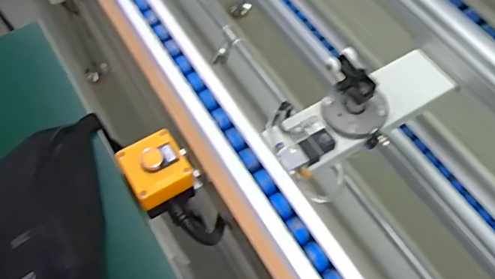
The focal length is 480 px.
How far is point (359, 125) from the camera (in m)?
0.696
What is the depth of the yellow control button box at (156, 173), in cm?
62.4
